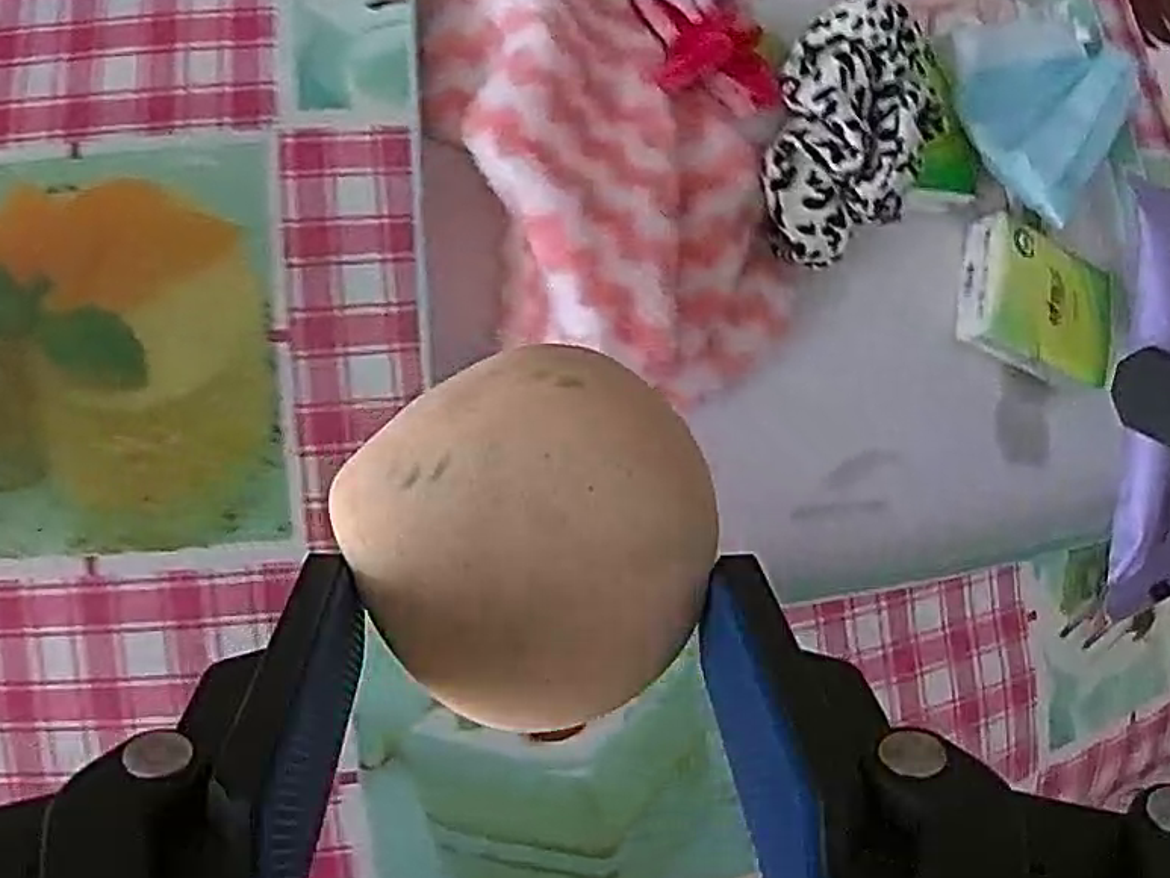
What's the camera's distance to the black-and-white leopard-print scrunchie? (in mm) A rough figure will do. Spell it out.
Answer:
two hundred forty-eight millimetres
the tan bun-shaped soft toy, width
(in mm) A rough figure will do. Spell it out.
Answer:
forty-five millimetres
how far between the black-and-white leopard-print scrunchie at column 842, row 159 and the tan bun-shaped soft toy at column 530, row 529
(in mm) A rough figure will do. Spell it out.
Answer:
one hundred eighty-five millimetres
